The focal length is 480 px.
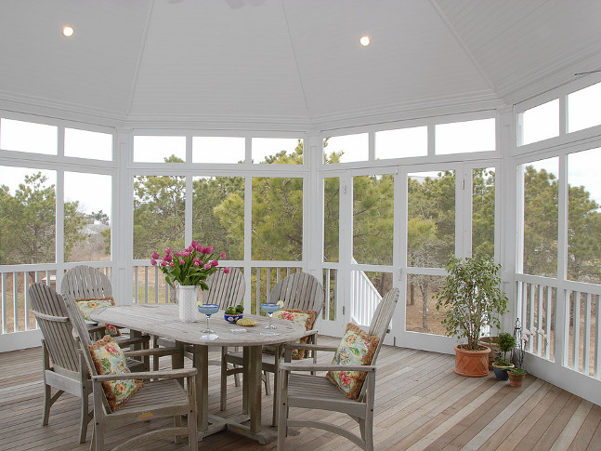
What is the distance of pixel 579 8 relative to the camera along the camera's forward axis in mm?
3875

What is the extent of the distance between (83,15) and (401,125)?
3771 millimetres

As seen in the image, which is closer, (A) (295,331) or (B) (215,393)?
(A) (295,331)

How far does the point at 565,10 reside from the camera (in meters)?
3.97

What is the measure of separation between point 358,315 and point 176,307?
280 cm

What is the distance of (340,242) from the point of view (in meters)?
6.46

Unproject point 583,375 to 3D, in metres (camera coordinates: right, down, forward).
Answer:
(2.47, 1.30, 4.22)

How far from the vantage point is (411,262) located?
5.90 m

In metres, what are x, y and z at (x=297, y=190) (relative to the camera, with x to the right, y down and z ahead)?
(-0.04, -0.48, 6.63)

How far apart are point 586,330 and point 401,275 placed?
213cm

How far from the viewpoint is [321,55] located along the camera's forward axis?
5.77 meters

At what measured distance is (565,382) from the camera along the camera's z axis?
4.43 meters

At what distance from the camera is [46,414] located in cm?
347

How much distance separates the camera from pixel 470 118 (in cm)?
559

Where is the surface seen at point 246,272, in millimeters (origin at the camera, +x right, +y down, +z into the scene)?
(-728, 640, 6541)

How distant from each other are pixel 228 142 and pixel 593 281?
4.51m

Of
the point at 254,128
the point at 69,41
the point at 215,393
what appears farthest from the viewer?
the point at 254,128

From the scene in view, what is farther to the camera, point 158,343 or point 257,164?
point 257,164

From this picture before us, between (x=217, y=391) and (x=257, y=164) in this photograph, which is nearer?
(x=217, y=391)

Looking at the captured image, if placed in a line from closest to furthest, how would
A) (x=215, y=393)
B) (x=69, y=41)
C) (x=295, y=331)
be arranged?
1. (x=295, y=331)
2. (x=215, y=393)
3. (x=69, y=41)

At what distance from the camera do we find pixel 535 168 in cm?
497

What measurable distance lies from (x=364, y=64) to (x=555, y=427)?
4.14 m

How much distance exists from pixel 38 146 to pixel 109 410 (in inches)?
168
